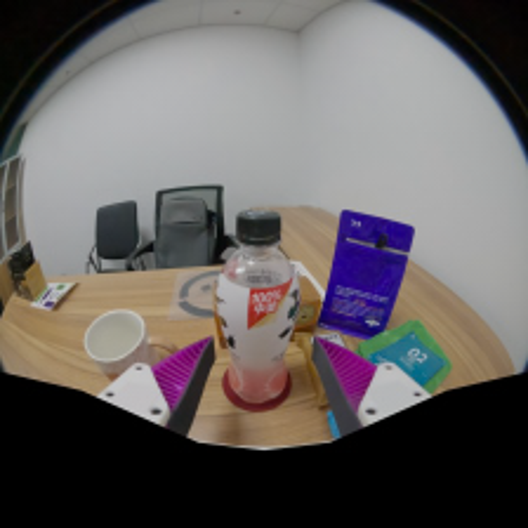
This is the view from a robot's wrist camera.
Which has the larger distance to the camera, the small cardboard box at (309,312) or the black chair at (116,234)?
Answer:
the black chair
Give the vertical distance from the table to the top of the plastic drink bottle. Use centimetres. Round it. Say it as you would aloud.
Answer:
twenty-one centimetres
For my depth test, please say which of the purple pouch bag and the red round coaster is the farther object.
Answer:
the purple pouch bag
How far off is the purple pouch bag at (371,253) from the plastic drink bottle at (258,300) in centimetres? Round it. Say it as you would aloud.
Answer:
twenty-two centimetres
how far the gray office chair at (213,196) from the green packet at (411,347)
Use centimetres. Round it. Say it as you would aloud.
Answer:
one hundred sixteen centimetres
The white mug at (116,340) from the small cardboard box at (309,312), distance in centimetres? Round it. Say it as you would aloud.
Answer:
twenty-eight centimetres
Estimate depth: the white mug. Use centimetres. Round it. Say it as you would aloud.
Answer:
twenty-one centimetres
